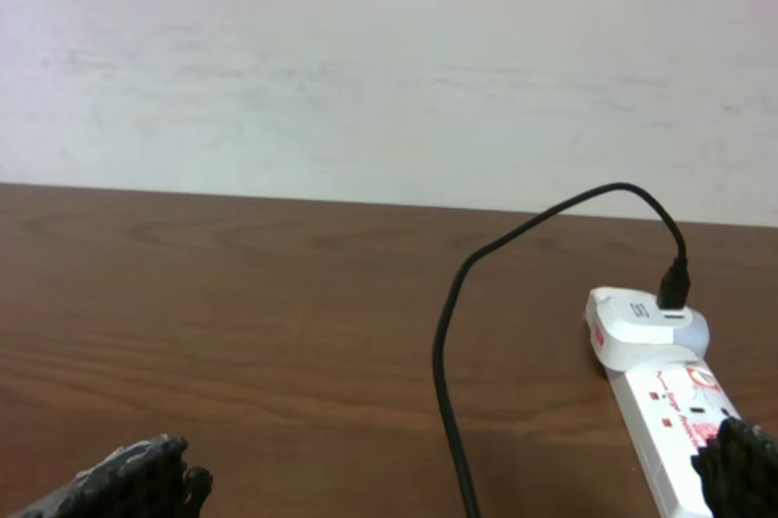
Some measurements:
> For alignment with the white adapter seen at (646, 320), is a rightward move of the end effector required? Write 1 for yes and 0 for no.
1
> Question for the scene: gripper goes 0.5 meters ahead in its facing direction — is the white adapter seen at (646, 320) still beyond it? Write 1 for yes and 0 for no.
0
